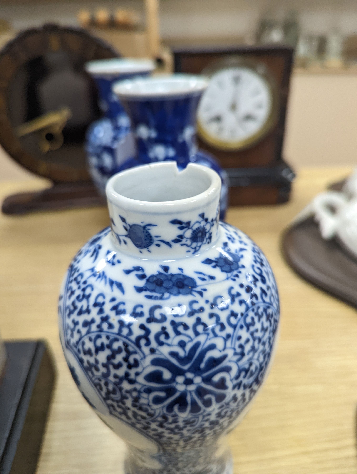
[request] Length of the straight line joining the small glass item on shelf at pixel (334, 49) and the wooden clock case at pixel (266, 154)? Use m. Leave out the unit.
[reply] 0.75
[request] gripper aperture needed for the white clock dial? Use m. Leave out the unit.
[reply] 0.10
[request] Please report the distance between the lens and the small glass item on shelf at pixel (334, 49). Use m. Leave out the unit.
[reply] 1.54
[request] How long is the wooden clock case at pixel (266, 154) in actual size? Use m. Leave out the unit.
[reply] 0.24
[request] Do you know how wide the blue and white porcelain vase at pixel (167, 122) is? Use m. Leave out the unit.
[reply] 0.14
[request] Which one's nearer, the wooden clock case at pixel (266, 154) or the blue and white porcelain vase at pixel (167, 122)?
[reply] blue and white porcelain vase
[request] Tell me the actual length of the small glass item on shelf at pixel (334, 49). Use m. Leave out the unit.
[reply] 0.10
